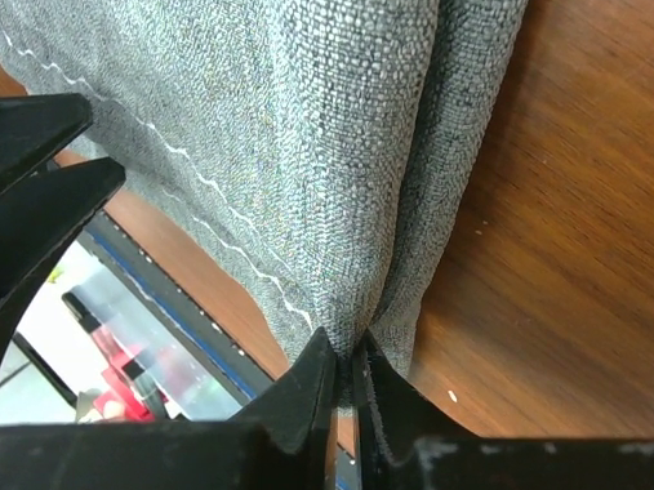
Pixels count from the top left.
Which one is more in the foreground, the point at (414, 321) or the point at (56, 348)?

The point at (414, 321) is nearer the lens.

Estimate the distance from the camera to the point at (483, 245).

11.5 cm from the camera.

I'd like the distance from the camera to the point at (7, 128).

Looks like 18.6 cm.

